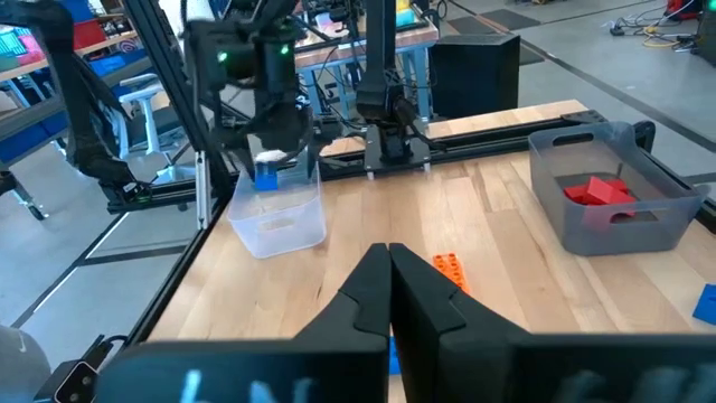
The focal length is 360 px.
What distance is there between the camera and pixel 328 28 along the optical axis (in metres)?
2.012

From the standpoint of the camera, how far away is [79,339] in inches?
62.35

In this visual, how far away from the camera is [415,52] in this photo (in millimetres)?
1894

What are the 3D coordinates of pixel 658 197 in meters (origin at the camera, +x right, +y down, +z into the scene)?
(0.397, -0.001, 0.472)

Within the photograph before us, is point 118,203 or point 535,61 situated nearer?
point 118,203

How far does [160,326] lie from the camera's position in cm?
48.4

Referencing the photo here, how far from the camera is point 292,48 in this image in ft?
1.456

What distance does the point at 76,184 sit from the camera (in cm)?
313.4

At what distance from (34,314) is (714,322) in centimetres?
248.3

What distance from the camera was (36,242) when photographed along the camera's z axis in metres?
2.415

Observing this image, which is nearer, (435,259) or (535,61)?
(435,259)

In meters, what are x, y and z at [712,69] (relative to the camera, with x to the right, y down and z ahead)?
(2.548, -0.919, 2.577)

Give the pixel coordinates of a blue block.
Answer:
[266,174]

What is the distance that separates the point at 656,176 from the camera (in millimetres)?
481

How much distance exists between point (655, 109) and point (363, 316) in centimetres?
300.3

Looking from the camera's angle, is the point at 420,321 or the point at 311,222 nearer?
the point at 420,321

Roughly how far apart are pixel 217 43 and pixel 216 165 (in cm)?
36.2

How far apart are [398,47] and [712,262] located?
159.8 cm
